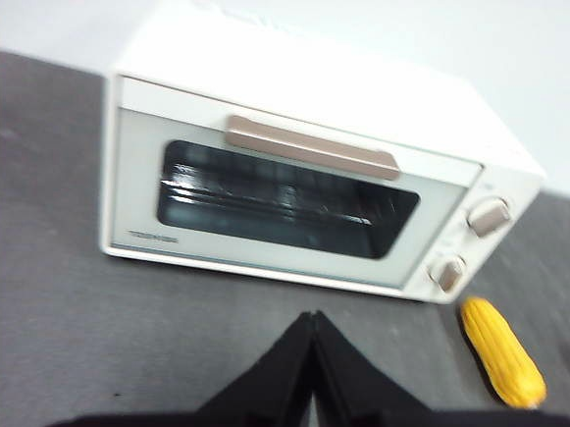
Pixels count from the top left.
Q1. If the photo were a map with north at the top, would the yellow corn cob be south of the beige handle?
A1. yes

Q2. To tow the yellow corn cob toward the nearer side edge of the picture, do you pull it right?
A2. yes

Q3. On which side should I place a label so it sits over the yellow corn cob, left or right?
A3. right

